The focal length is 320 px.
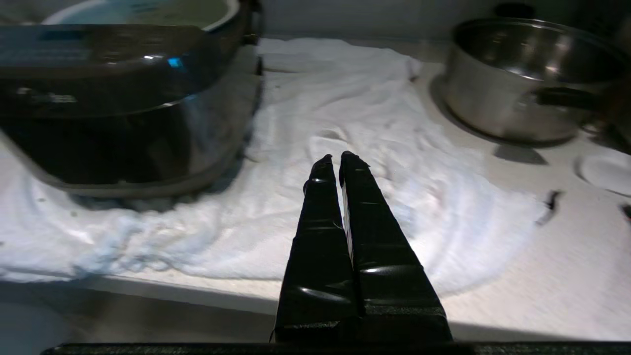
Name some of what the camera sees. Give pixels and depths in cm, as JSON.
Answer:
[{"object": "cooker", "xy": [123, 114], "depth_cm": 26.5}]

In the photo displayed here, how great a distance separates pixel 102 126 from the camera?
27.2 cm

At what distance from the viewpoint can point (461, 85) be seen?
0.507 m

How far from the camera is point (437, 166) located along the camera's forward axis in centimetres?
40.3

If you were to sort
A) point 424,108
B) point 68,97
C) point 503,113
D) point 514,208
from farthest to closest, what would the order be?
point 424,108 → point 503,113 → point 514,208 → point 68,97

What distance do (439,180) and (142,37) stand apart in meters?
0.342

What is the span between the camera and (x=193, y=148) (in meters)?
0.311

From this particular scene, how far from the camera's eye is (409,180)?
38.7cm

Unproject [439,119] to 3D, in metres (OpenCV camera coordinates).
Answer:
(0.214, -0.103, 0.532)

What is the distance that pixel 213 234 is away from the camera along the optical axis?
350mm

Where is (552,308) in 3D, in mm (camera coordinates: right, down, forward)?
(241, 130, 314)

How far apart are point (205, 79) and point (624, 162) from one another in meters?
0.598

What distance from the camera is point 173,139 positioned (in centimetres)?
29.4

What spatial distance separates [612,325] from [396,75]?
0.472 metres

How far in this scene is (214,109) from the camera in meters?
0.302

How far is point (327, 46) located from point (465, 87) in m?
0.315

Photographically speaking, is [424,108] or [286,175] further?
[424,108]

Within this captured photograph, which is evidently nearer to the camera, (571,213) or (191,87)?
(191,87)
